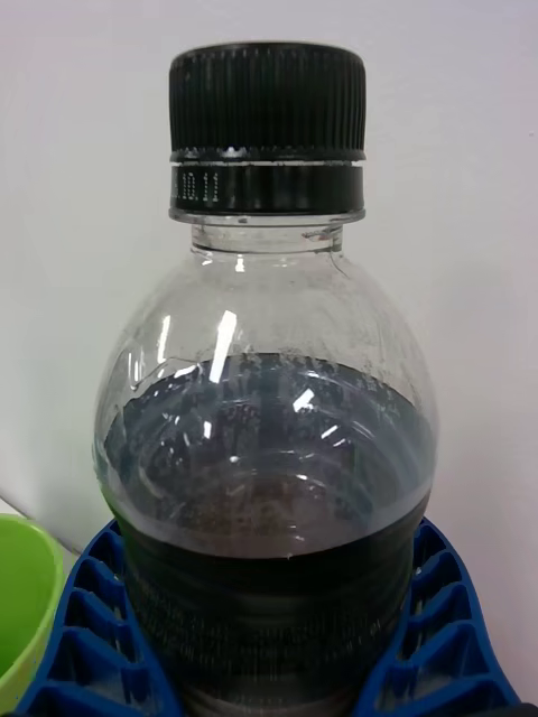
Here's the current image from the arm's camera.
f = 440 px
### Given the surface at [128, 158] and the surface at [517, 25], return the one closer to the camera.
surface at [517, 25]

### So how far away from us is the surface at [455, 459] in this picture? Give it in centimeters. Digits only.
23.2

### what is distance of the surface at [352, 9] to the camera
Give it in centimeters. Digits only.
19.2

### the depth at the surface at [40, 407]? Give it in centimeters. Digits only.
46.0

